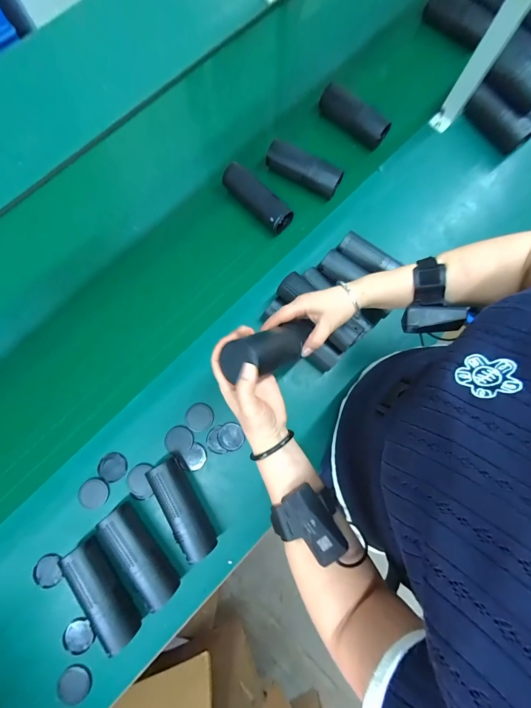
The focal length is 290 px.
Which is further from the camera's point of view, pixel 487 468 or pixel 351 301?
pixel 351 301

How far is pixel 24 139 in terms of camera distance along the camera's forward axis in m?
1.282

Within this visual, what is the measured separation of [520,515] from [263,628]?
4.581 ft

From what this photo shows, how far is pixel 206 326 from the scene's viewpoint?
0.662 meters

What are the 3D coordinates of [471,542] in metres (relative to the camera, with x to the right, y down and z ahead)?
(0.108, 0.098, 0.151)

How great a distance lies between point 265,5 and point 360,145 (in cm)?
48.9

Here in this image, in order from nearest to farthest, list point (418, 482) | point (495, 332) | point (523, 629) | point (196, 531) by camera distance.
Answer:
1. point (523, 629)
2. point (418, 482)
3. point (495, 332)
4. point (196, 531)

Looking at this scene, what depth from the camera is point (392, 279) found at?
380 mm

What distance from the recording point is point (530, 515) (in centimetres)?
14.6

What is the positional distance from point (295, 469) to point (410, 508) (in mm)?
158

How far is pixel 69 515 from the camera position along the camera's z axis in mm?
520

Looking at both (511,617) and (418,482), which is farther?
(418,482)

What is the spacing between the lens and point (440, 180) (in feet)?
2.160

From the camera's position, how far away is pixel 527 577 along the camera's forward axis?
133 millimetres

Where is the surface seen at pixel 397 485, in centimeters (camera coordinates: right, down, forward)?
(9.2, 9.1, 20.2)

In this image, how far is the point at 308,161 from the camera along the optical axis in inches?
24.26

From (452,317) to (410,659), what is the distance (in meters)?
0.325

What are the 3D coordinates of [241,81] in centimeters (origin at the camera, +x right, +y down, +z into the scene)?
(-8.1, -91.3, 97.3)

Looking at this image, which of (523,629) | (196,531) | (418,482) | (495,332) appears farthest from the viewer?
(196,531)

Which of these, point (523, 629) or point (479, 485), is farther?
point (479, 485)

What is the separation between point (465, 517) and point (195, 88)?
139.8 centimetres

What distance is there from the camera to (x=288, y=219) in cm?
60.0

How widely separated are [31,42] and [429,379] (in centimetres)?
174.3
